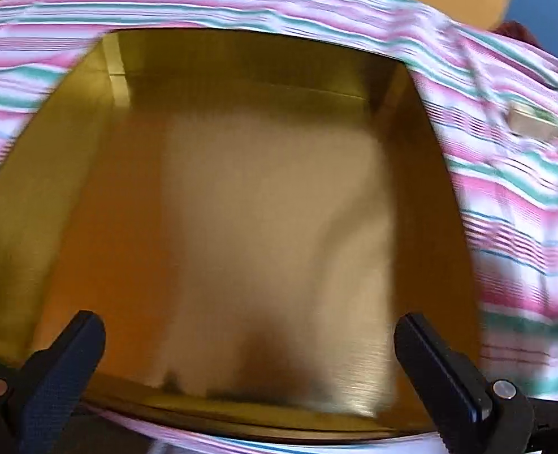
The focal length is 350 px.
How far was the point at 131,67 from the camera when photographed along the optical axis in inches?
10.93

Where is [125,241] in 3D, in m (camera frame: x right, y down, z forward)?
(-0.097, 0.010, 0.206)

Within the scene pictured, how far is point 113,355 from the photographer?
170 mm

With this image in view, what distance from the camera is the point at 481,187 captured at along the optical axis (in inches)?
10.03

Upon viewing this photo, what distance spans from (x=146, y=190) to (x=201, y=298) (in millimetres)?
87

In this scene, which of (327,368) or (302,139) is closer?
(327,368)

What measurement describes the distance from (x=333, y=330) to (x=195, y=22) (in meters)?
0.36

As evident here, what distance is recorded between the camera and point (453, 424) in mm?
70

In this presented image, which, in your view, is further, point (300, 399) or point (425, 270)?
point (425, 270)

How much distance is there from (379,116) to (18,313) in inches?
12.80

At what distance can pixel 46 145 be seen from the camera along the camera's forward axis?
0.20 m

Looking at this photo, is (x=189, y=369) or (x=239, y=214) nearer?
(x=189, y=369)

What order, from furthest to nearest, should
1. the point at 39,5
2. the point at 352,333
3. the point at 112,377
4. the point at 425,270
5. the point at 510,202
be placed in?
the point at 39,5 > the point at 510,202 > the point at 425,270 > the point at 352,333 > the point at 112,377

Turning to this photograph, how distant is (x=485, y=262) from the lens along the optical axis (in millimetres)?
222

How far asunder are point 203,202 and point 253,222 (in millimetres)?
37

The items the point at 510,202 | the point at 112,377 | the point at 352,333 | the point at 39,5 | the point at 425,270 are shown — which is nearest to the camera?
the point at 112,377

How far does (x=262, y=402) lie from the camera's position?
0.557ft

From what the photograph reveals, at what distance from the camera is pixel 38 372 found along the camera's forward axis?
0.214ft

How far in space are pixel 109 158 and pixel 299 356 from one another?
19.4cm

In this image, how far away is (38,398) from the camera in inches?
2.33

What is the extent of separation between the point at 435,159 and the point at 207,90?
199 millimetres

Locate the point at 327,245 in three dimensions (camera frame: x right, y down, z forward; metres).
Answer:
(0.031, 0.012, 0.223)

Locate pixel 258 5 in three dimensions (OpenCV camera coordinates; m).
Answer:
(-0.022, -0.289, 0.387)
